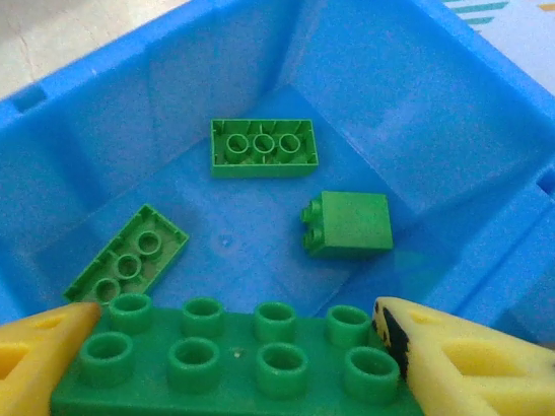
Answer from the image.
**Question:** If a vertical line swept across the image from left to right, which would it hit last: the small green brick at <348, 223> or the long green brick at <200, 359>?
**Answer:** the small green brick

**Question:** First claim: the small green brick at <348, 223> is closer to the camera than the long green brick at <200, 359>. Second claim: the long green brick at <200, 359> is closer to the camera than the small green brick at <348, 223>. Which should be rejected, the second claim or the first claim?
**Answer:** the first claim

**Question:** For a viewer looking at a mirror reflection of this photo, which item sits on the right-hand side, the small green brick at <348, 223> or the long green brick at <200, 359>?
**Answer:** the long green brick

